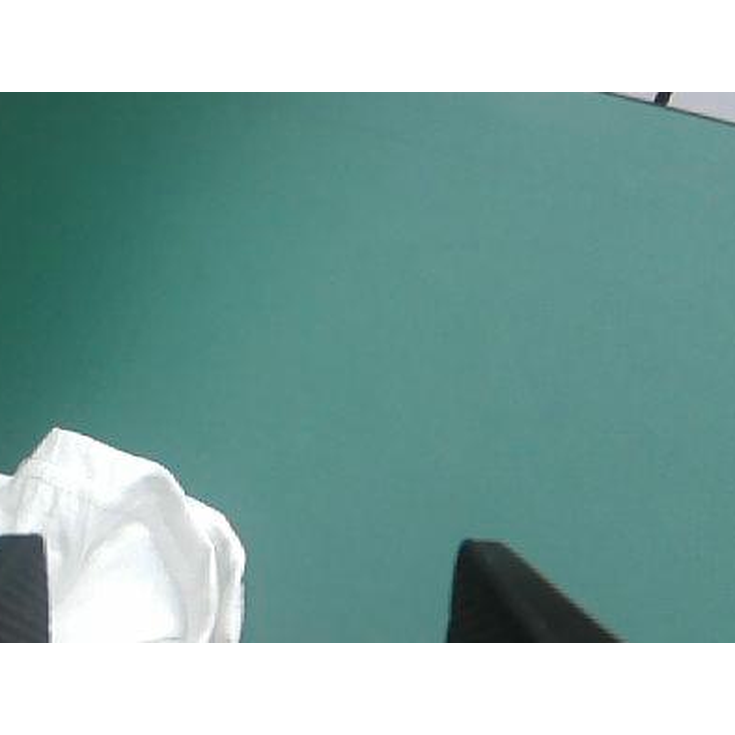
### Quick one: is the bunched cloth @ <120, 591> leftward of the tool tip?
yes

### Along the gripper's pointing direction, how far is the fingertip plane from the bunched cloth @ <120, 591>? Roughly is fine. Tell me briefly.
Still 0.15 metres.

